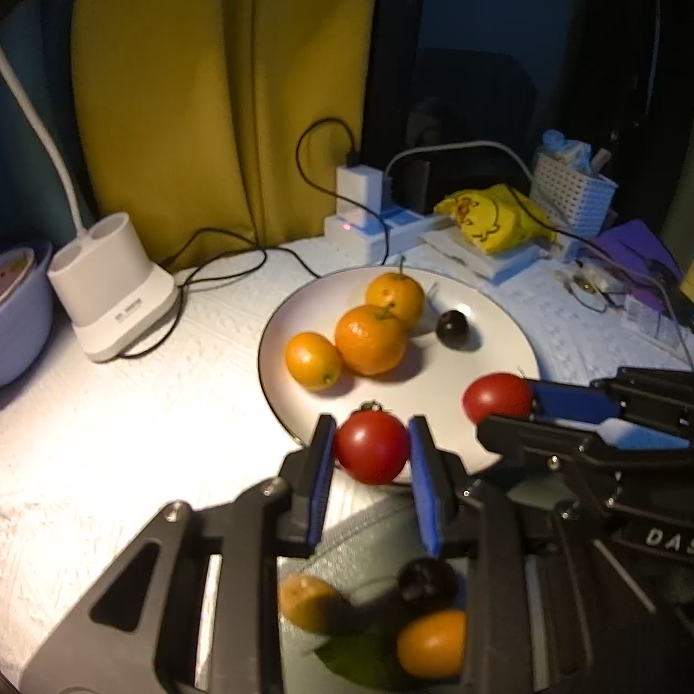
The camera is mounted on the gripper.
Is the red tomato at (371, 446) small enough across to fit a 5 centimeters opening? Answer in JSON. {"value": true}
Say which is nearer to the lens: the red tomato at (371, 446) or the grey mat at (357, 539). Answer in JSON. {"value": "red tomato"}
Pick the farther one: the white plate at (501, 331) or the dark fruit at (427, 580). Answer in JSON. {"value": "white plate"}
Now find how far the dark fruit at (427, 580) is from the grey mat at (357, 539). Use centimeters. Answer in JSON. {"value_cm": 4}
